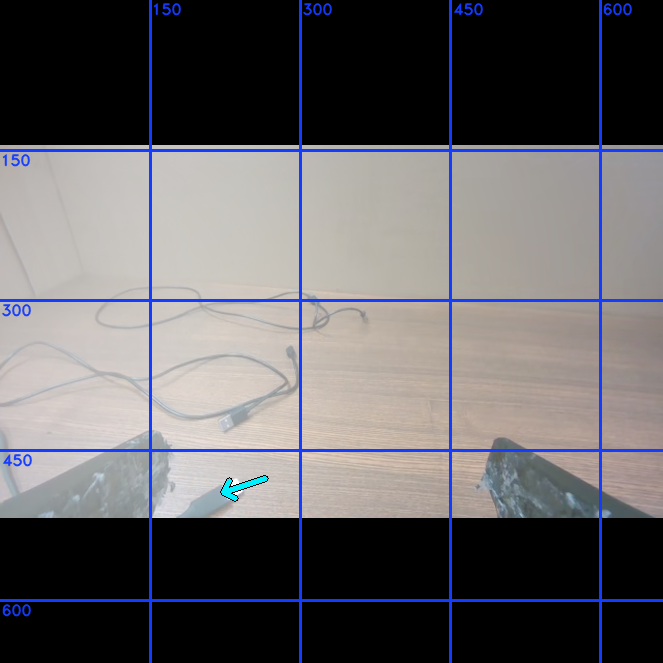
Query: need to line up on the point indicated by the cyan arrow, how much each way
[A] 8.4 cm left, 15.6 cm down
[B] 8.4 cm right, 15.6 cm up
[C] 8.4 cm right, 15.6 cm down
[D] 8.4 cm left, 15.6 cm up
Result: [A] 8.4 cm left, 15.6 cm down
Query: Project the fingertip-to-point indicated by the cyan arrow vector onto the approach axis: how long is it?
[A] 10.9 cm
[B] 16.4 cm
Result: [A] 10.9 cm
